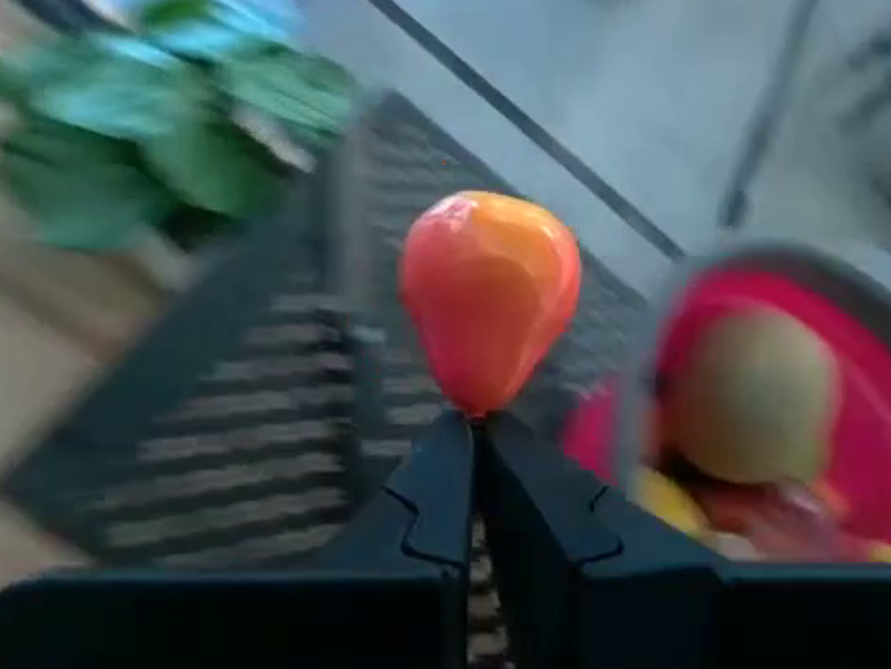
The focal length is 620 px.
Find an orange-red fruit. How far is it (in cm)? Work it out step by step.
Location: (490, 295)
Opposite edges: (427, 359), (542, 206)
Apparent size = sqrt((542 - 427)**2 + (359 - 206)**2) = 191 px
Physical size ~ 3.1 cm
Distance = focal length * physical size / apparent size = 620 * 3.1 / 191 = 10.1 cm
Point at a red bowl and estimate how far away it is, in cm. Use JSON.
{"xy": [870, 421], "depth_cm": 25.0}
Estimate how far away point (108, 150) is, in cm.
23.7
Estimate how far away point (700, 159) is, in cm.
236.1
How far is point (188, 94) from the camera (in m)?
0.235
